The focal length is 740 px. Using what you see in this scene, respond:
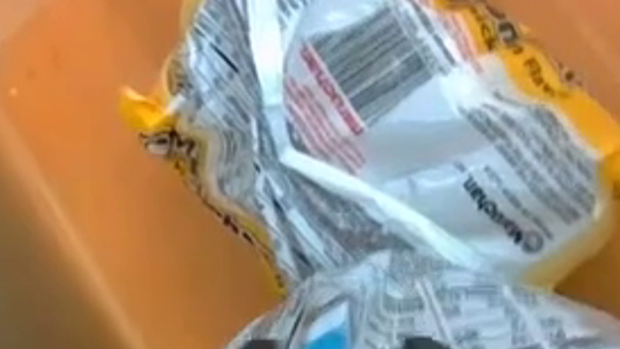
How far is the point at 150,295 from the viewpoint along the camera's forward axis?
24.2 cm

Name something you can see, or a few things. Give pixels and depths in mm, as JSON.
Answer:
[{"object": "yellow-and-white food packet", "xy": [401, 103], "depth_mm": 179}]

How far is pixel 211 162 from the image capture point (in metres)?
0.20

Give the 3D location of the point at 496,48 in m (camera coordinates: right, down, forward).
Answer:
(0.044, -0.029, 0.180)

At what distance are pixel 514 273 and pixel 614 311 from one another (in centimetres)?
4.5

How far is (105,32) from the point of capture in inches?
10.02

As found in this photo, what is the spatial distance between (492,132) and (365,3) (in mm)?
45

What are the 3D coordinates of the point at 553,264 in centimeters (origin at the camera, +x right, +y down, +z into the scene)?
(5.7, 2.1, 17.4)

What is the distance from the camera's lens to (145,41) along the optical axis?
24.9cm

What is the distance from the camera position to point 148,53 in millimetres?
248

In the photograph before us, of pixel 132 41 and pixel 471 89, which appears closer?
pixel 471 89

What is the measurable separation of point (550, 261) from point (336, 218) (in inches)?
2.02

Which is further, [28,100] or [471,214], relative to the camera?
[28,100]

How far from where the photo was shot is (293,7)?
0.19 meters

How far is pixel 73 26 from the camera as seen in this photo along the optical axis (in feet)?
0.85

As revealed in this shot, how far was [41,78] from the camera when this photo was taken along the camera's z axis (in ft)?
0.86

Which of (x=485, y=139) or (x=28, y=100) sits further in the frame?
(x=28, y=100)

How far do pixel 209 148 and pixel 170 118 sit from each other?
0.02 metres
